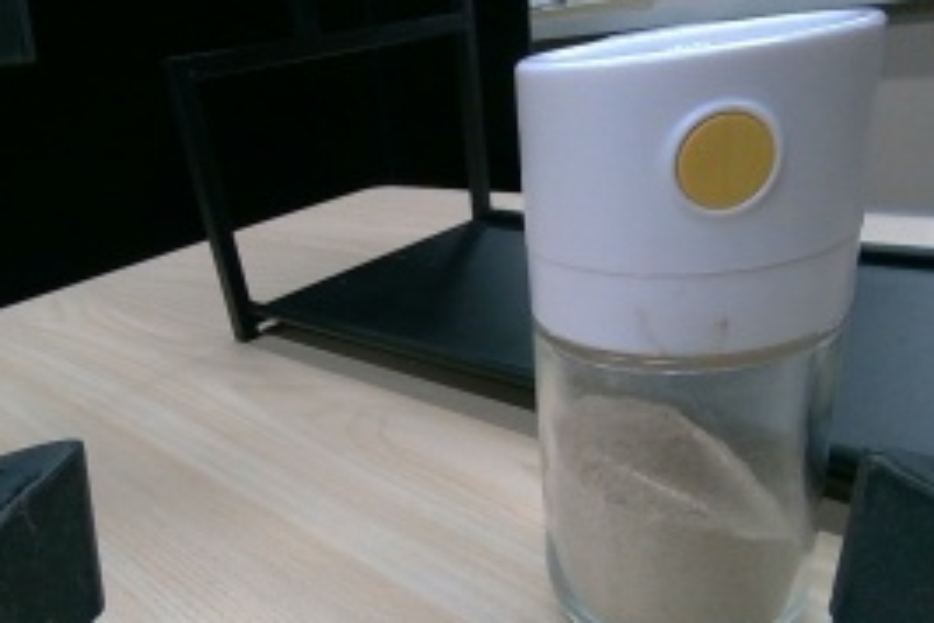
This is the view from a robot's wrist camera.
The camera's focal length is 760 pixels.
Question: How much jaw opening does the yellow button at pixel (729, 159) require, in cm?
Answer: Approximately 1.4 centimetres.

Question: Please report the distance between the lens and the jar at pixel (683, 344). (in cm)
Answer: Approximately 12.6 centimetres.

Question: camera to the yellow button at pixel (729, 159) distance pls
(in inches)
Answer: Approximately 4.4 inches.

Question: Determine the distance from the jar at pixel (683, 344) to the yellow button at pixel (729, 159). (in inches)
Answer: Approximately 1.2 inches.

